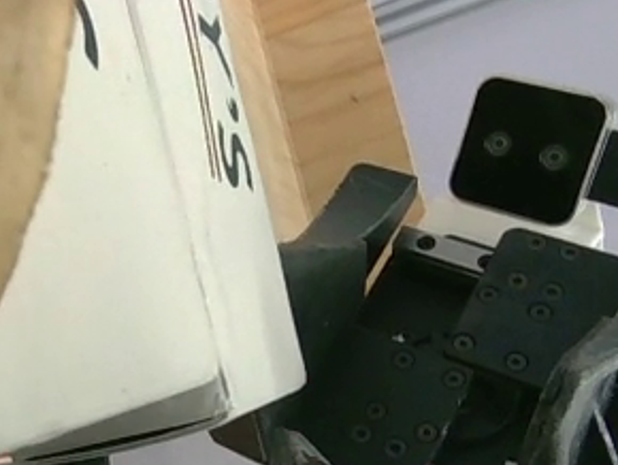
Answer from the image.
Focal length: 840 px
### For this photo, is the point at (363, 453) or the point at (414, 280) closer to the camera? Answer in JSON.
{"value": "point at (363, 453)"}

### Depth-wise, the point at (604, 122) or the point at (310, 239): which comes first? Answer in JSON.
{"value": "point at (310, 239)"}

### What distance separates the point at (120, 340) from the camera in inches? Answer in JSON.
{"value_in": 3.1}

